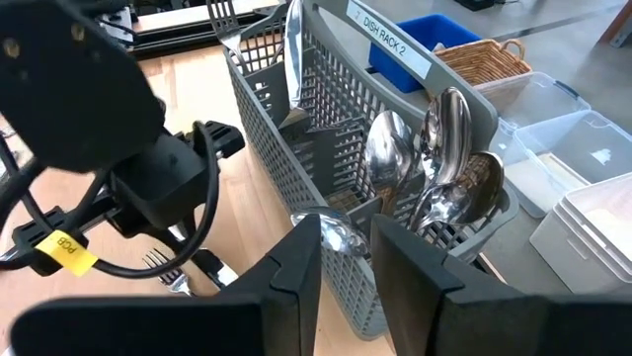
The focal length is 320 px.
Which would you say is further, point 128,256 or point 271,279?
point 128,256

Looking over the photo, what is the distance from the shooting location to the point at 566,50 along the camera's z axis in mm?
2189

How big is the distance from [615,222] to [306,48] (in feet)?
4.18

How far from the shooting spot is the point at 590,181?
1.38 m

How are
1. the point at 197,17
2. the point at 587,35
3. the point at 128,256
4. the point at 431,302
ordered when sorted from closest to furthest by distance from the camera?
1. the point at 431,302
2. the point at 128,256
3. the point at 197,17
4. the point at 587,35

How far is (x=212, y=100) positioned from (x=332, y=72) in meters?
0.26

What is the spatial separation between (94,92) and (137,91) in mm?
18

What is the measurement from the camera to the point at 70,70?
0.458 ft

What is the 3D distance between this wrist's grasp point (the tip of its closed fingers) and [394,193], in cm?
10.8

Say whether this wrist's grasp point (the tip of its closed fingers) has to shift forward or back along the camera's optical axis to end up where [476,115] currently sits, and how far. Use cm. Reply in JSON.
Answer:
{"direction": "forward", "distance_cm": 7.1}

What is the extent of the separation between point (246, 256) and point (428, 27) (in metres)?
2.19

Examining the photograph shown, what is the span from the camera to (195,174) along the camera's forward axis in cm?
21.1

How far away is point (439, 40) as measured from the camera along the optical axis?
81.44 inches

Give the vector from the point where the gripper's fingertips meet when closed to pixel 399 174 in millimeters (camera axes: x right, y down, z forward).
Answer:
(43, -19, 97)

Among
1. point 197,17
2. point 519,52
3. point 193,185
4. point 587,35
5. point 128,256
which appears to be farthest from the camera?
point 587,35

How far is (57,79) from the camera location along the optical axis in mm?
139

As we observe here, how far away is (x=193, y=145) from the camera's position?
23.0 cm

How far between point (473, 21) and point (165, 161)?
2857mm

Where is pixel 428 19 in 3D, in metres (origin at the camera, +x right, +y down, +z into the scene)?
(0.729, -1.009, 2.063)

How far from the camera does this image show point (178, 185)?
0.20 metres

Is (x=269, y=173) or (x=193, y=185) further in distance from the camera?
(x=269, y=173)

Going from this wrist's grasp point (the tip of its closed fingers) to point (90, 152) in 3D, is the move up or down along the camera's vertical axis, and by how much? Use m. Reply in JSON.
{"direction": "up", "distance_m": 0.030}

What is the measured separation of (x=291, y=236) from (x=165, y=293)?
282 mm

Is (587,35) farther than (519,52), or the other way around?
(587,35)

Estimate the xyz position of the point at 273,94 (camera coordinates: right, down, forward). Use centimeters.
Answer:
(-4.8, -9.3, 36.8)

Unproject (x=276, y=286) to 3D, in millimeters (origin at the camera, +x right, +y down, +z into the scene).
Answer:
(-7, 21, 61)

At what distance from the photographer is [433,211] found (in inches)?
7.74
